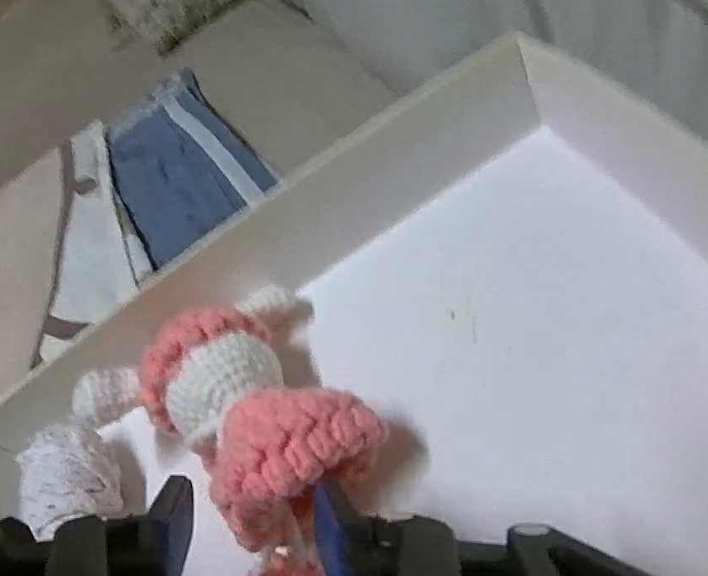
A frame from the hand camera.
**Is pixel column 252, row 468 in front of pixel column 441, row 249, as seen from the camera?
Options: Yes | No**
Yes

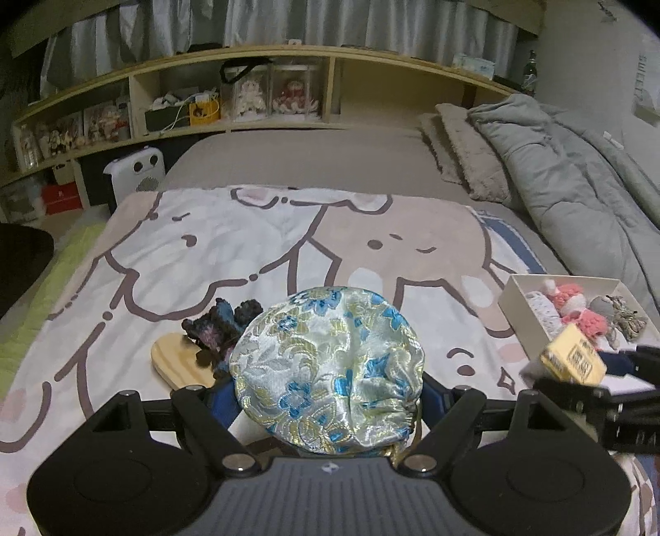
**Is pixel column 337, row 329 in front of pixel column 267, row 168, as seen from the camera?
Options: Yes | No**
Yes

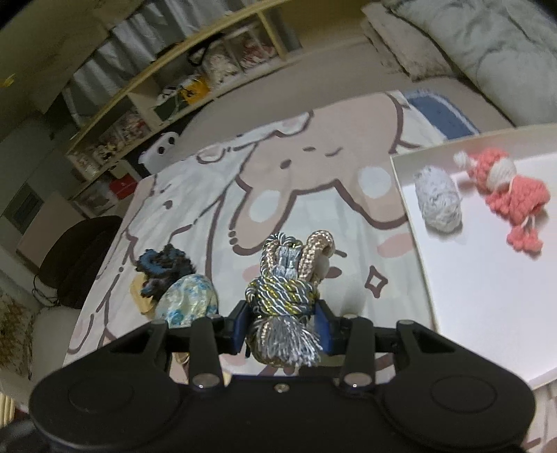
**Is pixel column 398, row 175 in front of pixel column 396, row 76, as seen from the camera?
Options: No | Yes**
Yes

